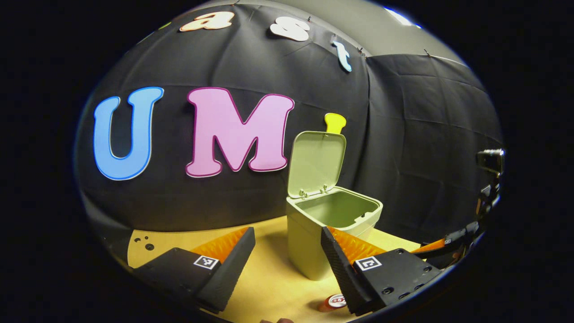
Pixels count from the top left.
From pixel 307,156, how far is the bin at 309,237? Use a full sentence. The 3D distance between pixel 307,156 and the bin at 309,237 comes to 22.6 cm.
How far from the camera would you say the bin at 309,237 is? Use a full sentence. The bin at 309,237 appears at a camera distance of 27.5 cm.
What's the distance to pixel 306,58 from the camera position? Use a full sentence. The camera is separated from pixel 306,58 by 46.8 cm.
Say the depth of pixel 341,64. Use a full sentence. Along the camera's viewing axis, pixel 341,64 is 59.1 cm out.
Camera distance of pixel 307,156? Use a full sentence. The distance from the camera to pixel 307,156 is 36.8 cm.
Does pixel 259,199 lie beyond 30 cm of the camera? yes
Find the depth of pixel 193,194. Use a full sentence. Relative to the camera, pixel 193,194 sits at a depth of 39.1 cm.
